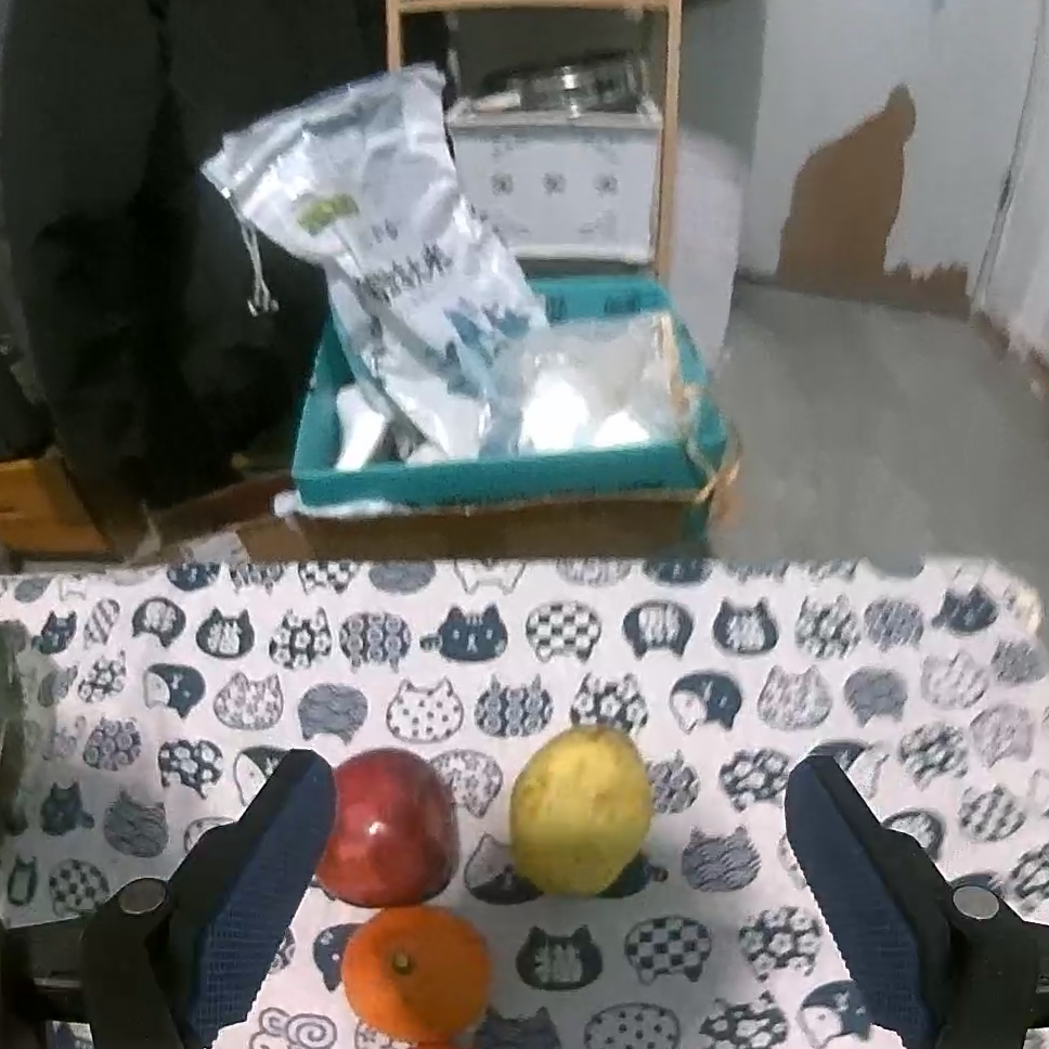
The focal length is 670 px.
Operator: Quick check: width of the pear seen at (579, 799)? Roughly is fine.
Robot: About 61 millimeters
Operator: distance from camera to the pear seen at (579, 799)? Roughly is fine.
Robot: About 271 millimeters
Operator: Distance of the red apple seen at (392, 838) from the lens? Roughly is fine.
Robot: About 258 millimeters
